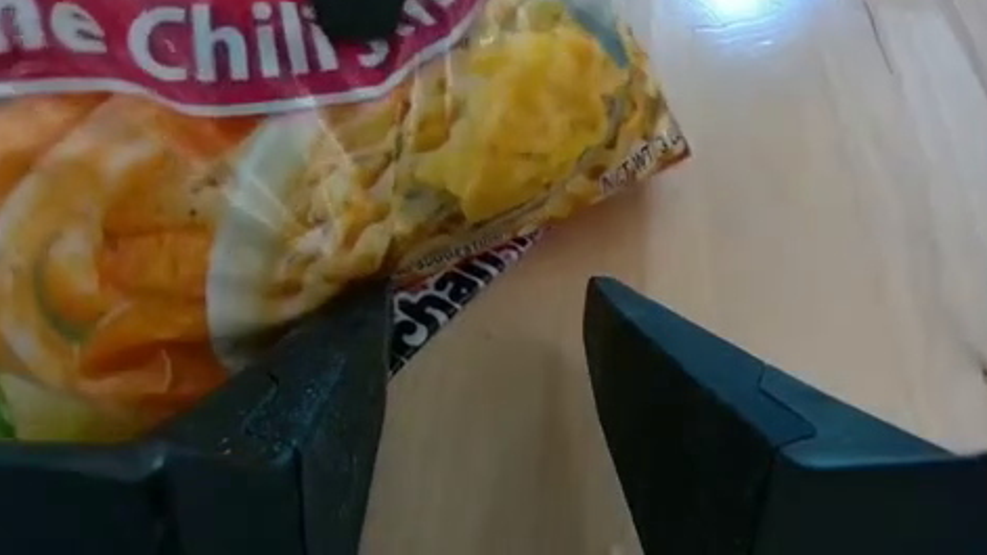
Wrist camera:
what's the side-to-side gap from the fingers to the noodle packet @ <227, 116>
left: 34 millimetres
